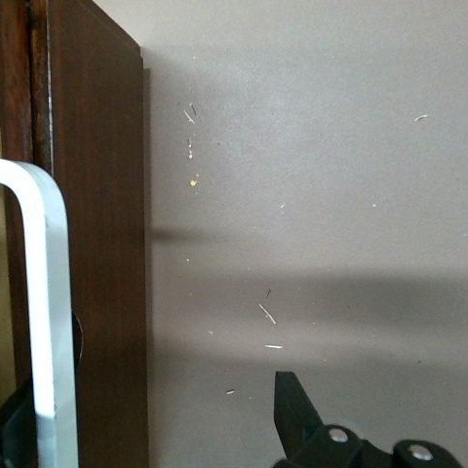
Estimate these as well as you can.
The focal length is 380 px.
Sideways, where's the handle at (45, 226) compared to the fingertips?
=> That's 3 centimeters left.
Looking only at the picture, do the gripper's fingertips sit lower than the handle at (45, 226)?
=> Yes.
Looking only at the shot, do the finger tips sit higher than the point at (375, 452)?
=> Yes.
